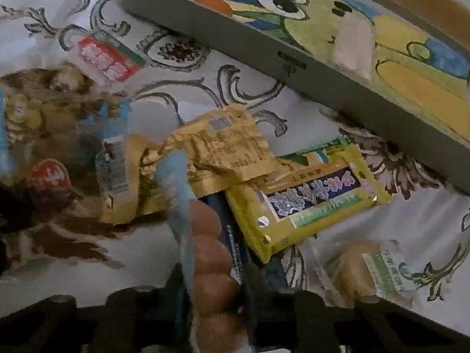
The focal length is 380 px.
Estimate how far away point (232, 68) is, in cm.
27.0
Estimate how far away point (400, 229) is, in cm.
22.7
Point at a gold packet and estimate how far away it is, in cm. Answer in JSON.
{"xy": [323, 184], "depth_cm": 21.8}
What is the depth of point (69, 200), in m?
0.19
